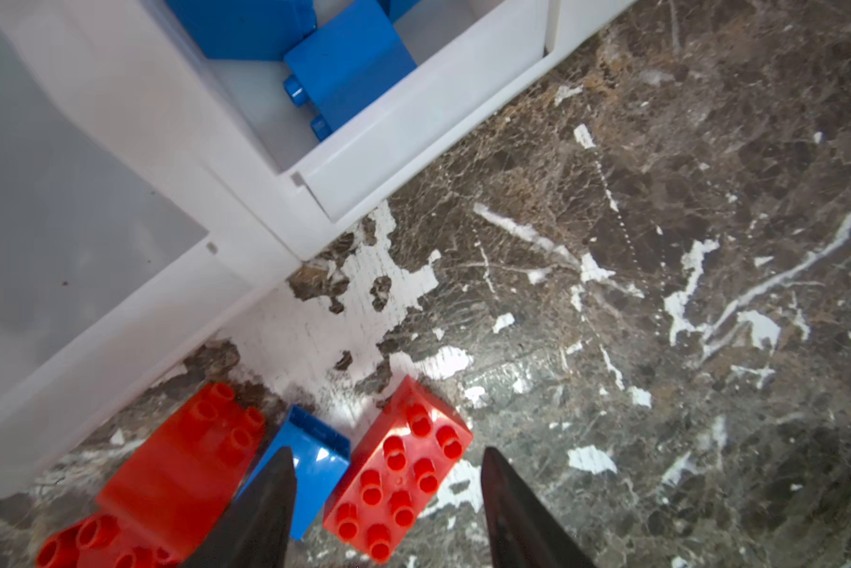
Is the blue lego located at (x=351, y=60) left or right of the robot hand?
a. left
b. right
a. left
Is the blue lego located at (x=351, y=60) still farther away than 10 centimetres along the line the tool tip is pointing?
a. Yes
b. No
b. No
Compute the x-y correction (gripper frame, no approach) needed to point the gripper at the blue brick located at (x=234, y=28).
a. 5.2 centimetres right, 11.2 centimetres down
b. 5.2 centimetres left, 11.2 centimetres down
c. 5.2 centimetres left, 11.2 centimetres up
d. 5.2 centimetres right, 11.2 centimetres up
c. 5.2 centimetres left, 11.2 centimetres up
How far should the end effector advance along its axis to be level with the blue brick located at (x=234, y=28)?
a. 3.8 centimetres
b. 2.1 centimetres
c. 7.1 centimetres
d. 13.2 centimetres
c. 7.1 centimetres
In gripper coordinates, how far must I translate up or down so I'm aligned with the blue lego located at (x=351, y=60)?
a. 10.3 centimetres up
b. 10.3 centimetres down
a. 10.3 centimetres up
